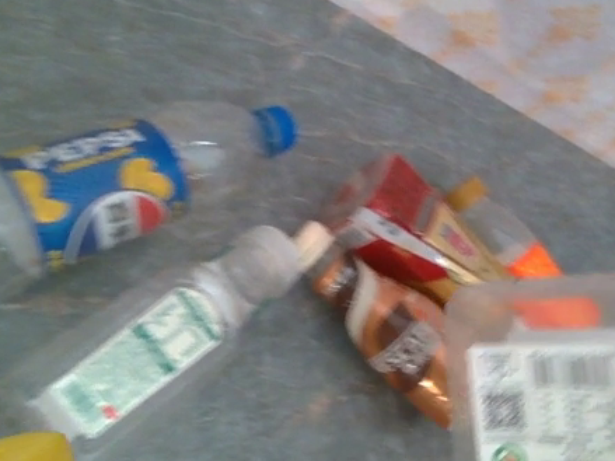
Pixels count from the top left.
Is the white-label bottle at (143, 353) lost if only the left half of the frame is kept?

no

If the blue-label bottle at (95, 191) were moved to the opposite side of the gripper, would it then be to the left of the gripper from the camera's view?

no

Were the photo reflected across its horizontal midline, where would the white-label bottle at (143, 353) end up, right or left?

left

